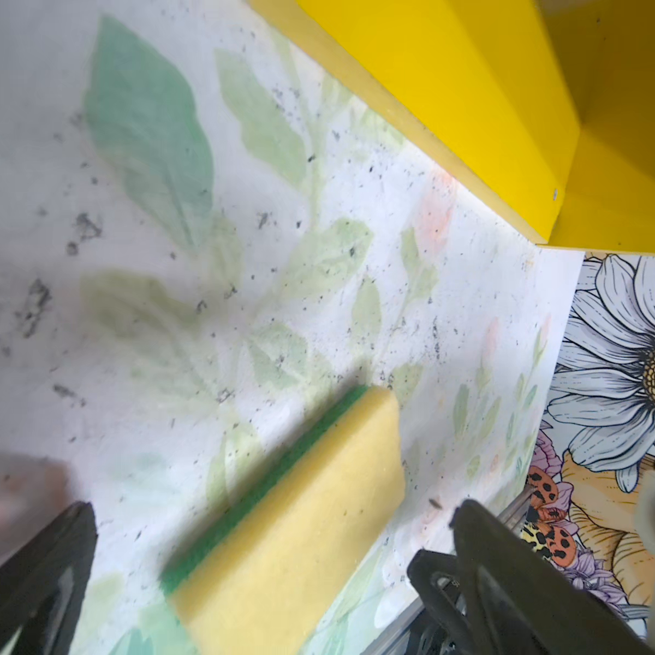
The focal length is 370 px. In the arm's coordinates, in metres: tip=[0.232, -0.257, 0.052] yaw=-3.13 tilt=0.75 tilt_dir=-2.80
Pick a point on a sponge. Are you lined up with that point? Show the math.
Sponge: pixel (254, 585)
Where the gripper would land if it went straight down: (191, 454)
Offset right in the picture ≈ 0.011 m
Offset up in the picture ≈ -0.042 m
Picture right, in the arm's axes = (cos(yaw), sin(yaw)) = (cos(-3.13), sin(-3.13)) = (-1.000, -0.012)
Picture up, in the arm's axes = (-sin(yaw), cos(yaw)) = (0.012, -1.000)
Move = offset right × picture right + offset up × picture up = 0.011 × (-1.000, -0.012) + (-0.042) × (0.012, -1.000) = (-0.012, 0.042) m
Target = tip + move = (0.232, -0.257) + (-0.012, 0.042) = (0.220, -0.215) m
Distance to move = √((-0.012)² + 0.042²) = 0.044 m
Lined up (within 0.02 m)? 0.044 ≥ 0.02, so no
